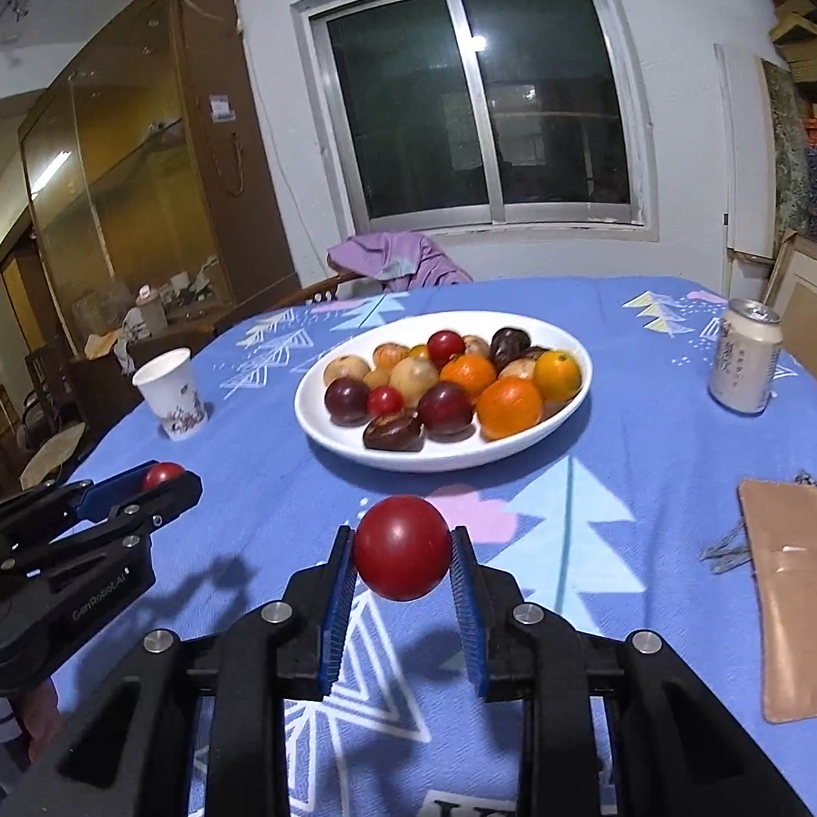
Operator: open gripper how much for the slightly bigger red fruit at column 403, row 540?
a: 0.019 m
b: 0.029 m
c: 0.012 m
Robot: b
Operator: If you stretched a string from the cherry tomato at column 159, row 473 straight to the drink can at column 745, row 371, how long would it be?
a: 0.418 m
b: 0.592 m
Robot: a
